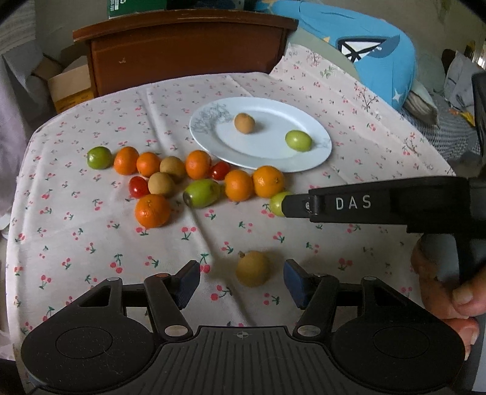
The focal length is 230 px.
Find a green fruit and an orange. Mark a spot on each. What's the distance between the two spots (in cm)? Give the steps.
Green fruit: pixel (297, 140), depth ≈ 27.7 cm
Orange: pixel (269, 181), depth ≈ 21.6 cm
Gap across the image ≈ 7.7 cm
Depth gap = 27.7 − 21.6 = 6.1 cm
Distance = √(gap across the image² + depth gap²) = √(7.7² + 6.1²) = 9.8 cm
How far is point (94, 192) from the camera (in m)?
0.213
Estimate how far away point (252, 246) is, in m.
0.196
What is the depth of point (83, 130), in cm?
28.6
